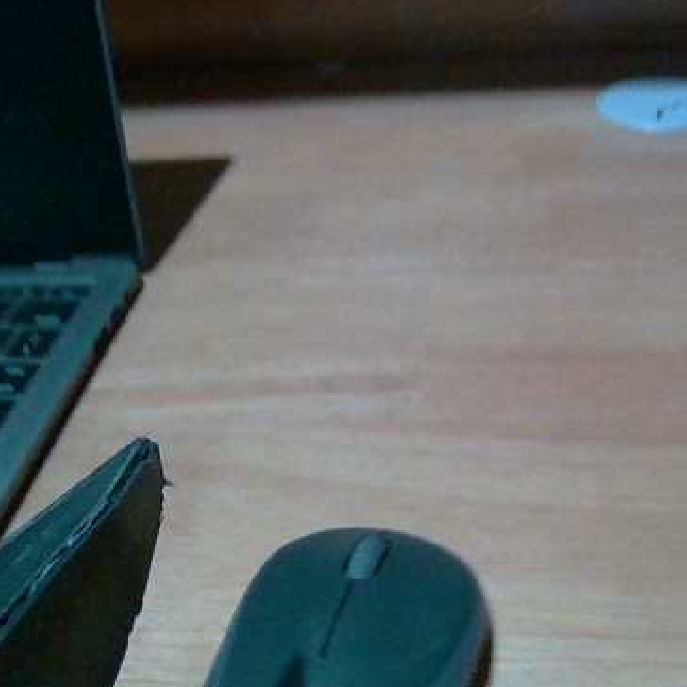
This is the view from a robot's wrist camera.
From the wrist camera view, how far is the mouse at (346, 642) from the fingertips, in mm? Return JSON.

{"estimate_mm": 72}

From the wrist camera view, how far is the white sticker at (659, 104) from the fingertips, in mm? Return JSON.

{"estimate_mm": 394}

